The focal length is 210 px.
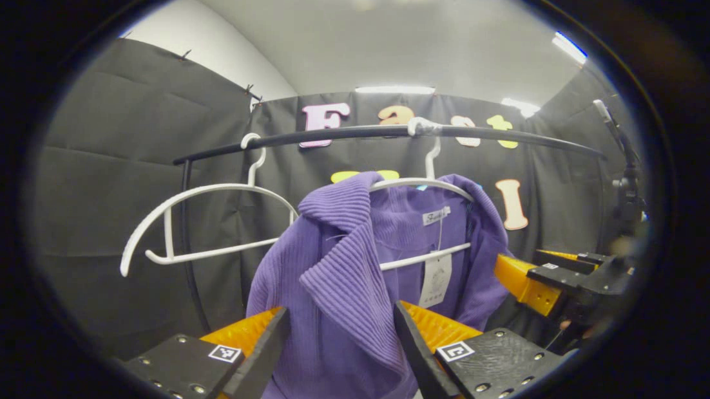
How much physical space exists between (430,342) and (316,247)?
104 mm

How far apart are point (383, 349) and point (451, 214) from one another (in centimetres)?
22.7

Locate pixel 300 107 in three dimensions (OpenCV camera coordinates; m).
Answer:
(-0.318, -0.639, 1.110)

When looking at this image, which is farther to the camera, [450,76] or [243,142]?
[450,76]

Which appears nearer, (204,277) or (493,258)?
(493,258)

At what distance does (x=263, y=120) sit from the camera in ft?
3.494

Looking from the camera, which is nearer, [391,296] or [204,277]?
[391,296]

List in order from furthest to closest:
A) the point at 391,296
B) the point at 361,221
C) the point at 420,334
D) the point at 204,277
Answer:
the point at 204,277, the point at 391,296, the point at 361,221, the point at 420,334

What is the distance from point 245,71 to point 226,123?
942 millimetres

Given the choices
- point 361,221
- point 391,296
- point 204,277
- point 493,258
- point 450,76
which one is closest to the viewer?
point 361,221

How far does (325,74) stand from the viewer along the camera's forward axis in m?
2.259

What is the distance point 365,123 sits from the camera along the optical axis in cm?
108.6

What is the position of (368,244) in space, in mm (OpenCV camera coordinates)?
(8, 32, 124)

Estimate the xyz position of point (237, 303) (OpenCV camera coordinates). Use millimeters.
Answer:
(-548, 567, 746)

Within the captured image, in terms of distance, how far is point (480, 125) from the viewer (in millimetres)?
1023

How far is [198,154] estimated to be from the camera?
0.306 metres

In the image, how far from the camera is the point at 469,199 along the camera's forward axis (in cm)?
27.8

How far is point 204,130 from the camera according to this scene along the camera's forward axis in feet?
2.432

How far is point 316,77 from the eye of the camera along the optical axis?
7.570ft

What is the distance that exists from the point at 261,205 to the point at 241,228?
0.538 ft

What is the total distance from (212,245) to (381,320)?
0.905 metres

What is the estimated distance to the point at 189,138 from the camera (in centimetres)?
66.0

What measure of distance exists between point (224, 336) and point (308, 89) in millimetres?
3245
